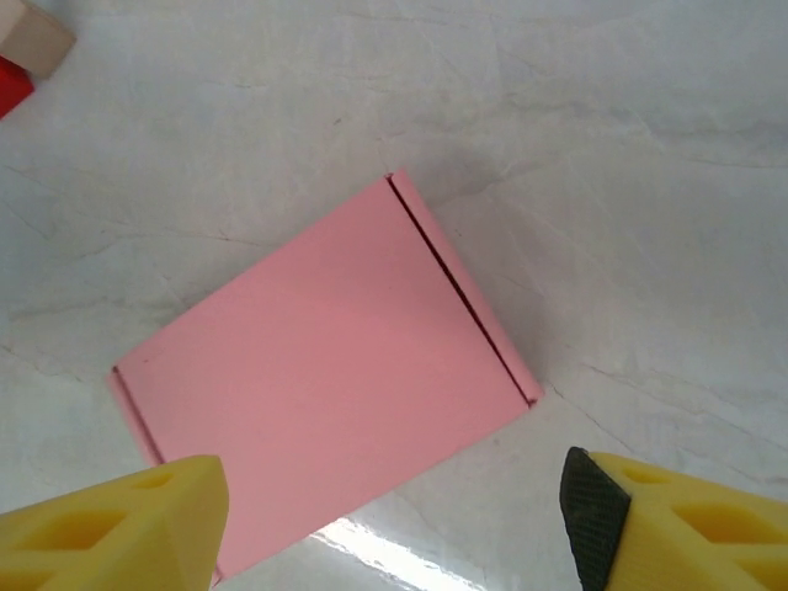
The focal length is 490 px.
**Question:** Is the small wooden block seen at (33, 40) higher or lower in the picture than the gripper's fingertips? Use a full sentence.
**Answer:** In the picture, the small wooden block seen at (33, 40) appears higher than the gripper's fingertips.

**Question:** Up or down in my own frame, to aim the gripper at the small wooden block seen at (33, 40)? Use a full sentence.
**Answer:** To aim directly at the small wooden block seen at (33, 40), the end effector must shift, in its own frame, up.

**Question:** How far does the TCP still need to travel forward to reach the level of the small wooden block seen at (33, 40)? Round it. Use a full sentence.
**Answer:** Projected onto the approach axis, the distance from the fingertips to the small wooden block seen at (33, 40) comes to 22 centimetres.

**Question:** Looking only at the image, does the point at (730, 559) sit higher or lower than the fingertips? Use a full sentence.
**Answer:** The point at (730, 559) is lower in the image.

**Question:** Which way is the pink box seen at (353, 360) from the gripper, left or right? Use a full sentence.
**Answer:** Relative to the gripper, the pink box seen at (353, 360) is on the left.

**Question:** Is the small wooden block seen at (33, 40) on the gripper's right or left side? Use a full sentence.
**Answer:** The side of the gripper that the small wooden block seen at (33, 40) is on is the left.

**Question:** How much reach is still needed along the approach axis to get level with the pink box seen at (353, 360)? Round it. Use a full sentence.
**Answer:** Depth-wise, along the approach, the pink box seen at (353, 360) lies in front of the fingers by 9 centimetres.

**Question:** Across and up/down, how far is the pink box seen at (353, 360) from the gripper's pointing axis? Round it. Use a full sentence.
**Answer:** The sideways and vertical offset from the gripper's axis to the pink box seen at (353, 360) is 1 centimetre to the left and 3 centimetres down.

